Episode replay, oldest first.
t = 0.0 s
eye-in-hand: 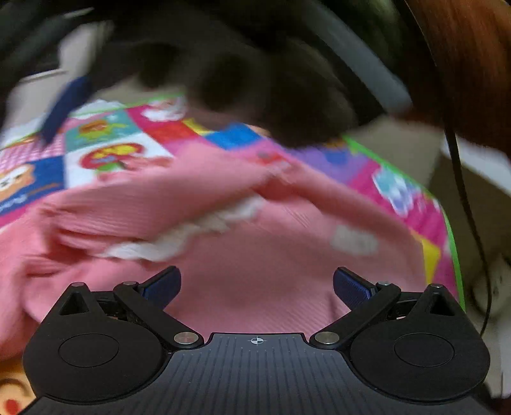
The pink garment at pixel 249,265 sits 19.5 centimetres from the camera.
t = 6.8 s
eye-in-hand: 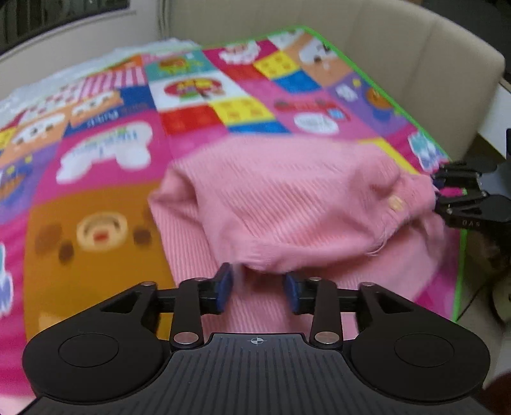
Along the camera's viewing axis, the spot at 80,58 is 121.3 centimetres out.
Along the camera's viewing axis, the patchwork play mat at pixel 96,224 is 19.1 centimetres out.
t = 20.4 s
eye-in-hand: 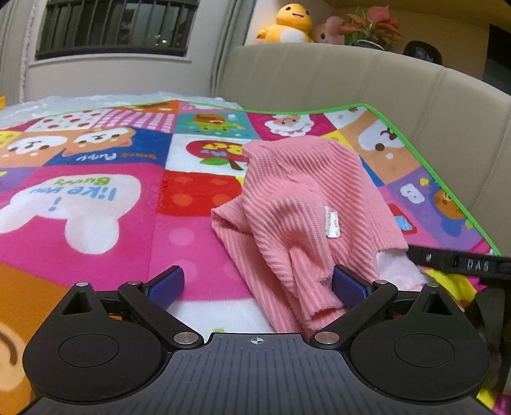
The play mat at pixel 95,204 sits 18.4 centimetres from the camera.
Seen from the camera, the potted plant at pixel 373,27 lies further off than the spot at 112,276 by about 44.0 centimetres.
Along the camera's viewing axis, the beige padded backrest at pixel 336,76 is 58.9 centimetres out.
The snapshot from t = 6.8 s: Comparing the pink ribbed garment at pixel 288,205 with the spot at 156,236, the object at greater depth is the spot at 156,236.
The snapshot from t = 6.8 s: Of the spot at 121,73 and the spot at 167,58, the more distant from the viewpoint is the spot at 167,58.
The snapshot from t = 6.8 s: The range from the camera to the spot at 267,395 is 4.2 centimetres.
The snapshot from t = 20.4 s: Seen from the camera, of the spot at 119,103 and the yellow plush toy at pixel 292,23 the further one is the yellow plush toy at pixel 292,23.
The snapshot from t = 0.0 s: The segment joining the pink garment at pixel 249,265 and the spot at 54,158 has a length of 44.9 centimetres.
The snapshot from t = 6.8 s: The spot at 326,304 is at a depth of 8.0 centimetres.
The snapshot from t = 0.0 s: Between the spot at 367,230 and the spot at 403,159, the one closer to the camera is the spot at 367,230.
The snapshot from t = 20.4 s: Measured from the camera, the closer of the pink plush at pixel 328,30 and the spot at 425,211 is the spot at 425,211.
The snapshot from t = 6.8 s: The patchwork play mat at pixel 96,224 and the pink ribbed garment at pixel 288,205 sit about 17.7 centimetres from each other.
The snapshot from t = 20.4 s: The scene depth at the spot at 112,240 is 16.1 centimetres.
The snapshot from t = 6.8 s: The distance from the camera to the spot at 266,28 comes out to 62.6 centimetres.
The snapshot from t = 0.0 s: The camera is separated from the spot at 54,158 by 34.1 centimetres.
